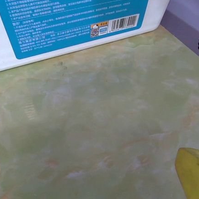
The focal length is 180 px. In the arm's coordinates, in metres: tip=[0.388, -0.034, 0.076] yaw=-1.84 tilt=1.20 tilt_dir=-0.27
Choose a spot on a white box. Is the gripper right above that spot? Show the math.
White box: pixel (50, 25)
Going straight down, the gripper lands at: (88, 192)
Gap right in the image ~ -0.037 m
Gap up in the image ~ 0.158 m
Image right, in the arm's axes = (cos(yaw), sin(yaw)) = (cos(-1.84), sin(-1.84)) = (-0.266, -0.964)
Image up, in the arm's axes = (-sin(yaw), cos(yaw)) = (0.964, -0.266)
Move = gap right * image right + gap up * image up = -0.037 * (-0.266, -0.964) + 0.158 * (0.964, -0.266) = (0.162, -0.006) m
Target = tip + move = (0.388, -0.034) + (0.162, -0.006) = (0.550, -0.040) m
Distance to move = sqrt(0.162**2 + (-0.006)**2) = 0.162 m
Lined up (within 0.02 m)? 0.162 >= 0.02, so no
